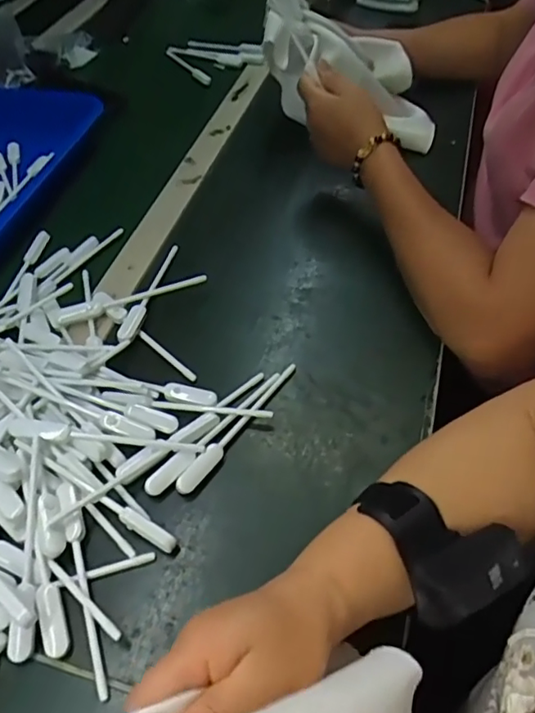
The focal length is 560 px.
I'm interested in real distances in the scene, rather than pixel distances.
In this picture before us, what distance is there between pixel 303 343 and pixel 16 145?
502 mm

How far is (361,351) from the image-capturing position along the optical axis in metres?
0.50

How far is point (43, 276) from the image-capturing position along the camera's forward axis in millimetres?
583

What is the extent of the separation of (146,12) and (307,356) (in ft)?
3.12

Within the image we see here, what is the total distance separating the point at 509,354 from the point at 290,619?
288 mm

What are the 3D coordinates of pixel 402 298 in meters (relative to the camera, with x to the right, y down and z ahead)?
(0.129, -0.056, 0.539)

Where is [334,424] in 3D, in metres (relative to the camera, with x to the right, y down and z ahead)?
(0.054, 0.054, 0.448)

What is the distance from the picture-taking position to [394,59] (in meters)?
0.71

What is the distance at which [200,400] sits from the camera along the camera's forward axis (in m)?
0.46

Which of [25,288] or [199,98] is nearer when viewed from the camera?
[25,288]

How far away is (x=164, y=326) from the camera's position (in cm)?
52.1

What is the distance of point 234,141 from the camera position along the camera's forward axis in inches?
27.28

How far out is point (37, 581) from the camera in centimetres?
37.2

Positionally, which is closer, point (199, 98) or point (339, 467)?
point (339, 467)

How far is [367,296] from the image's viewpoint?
1.782 feet

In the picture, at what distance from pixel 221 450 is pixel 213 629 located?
0.566ft

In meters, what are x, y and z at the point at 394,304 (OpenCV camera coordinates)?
(0.121, -0.049, 0.535)

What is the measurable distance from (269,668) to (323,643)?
1.20 inches

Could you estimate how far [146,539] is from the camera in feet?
1.29

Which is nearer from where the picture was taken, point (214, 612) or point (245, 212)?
point (214, 612)

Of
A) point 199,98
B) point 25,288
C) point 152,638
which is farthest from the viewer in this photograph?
point 199,98

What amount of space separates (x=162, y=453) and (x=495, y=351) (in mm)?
275

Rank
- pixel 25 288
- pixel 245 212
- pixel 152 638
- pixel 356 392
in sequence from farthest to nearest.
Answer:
pixel 245 212
pixel 25 288
pixel 356 392
pixel 152 638
